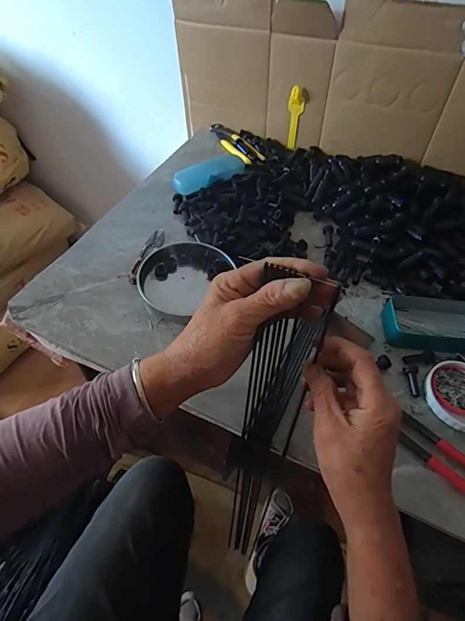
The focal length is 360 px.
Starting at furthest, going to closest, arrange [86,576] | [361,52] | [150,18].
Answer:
[150,18], [361,52], [86,576]

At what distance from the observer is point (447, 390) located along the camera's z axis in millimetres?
453

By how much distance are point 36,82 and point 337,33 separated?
3.556ft

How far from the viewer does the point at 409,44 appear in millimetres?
582

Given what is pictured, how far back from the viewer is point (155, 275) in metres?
0.55

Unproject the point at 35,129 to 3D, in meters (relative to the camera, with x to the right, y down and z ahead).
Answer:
(-0.716, -0.657, 1.300)

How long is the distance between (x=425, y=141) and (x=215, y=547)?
1.11 metres

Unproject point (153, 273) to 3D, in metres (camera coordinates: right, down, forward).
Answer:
(-0.121, -0.057, 0.547)

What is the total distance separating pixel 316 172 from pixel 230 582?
1.04m

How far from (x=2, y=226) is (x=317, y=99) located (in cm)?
99.0

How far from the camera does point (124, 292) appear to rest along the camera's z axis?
52.6 centimetres

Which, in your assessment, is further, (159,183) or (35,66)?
(35,66)

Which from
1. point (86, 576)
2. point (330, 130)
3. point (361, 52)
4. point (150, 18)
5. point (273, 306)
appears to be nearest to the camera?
point (273, 306)

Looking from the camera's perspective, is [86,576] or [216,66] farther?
[216,66]

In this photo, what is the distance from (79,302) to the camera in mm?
512

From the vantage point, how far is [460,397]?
0.45 metres

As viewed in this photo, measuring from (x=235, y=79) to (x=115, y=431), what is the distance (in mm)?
758

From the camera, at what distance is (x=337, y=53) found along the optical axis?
0.64m

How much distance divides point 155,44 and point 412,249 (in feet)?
6.38

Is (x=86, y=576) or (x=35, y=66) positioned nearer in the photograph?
(x=86, y=576)

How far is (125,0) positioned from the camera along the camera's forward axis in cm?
167.6

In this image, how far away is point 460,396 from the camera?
0.45 m

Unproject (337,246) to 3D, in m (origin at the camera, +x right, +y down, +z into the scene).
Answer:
(0.178, -0.108, 0.604)
